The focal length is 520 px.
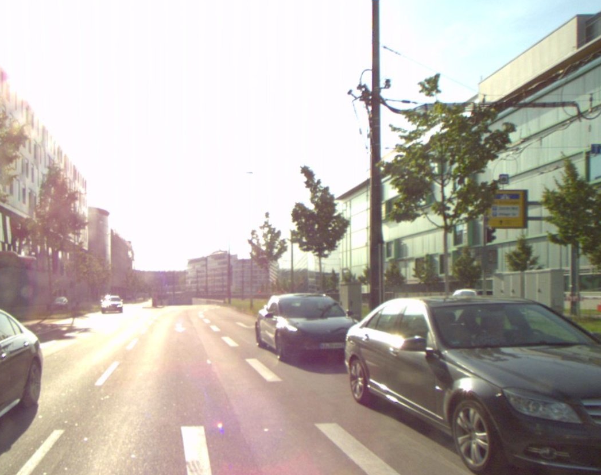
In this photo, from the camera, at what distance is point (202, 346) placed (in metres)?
15.3

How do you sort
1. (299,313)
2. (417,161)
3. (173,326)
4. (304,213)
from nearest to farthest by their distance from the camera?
(417,161) → (299,313) → (304,213) → (173,326)

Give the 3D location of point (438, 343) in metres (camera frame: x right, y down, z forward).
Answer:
(1.41, 1.18, 6.15)

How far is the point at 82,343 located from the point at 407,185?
11138 mm

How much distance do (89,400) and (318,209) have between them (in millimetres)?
15731

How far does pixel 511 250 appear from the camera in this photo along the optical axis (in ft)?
184

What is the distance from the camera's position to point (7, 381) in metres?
5.53

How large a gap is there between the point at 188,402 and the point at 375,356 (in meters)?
2.93

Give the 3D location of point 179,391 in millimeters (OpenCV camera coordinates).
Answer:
(-2040, 2581, 8396)

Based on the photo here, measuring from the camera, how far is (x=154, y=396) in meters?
7.95

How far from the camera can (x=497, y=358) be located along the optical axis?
20.3ft

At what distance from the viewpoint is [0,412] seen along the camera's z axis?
512 cm

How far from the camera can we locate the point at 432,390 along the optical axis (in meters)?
5.08

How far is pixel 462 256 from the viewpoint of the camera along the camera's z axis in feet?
215

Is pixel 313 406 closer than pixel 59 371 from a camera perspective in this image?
Yes

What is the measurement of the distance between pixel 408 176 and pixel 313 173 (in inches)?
385

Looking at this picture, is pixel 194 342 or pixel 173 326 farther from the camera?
pixel 173 326

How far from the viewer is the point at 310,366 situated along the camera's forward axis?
1137 centimetres

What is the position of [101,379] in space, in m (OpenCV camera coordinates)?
(-3.86, 2.75, 9.37)

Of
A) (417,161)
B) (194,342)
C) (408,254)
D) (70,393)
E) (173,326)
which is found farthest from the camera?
(408,254)

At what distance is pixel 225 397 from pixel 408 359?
372cm

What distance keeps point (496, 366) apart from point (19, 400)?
5.44m

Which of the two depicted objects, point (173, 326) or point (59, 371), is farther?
point (173, 326)
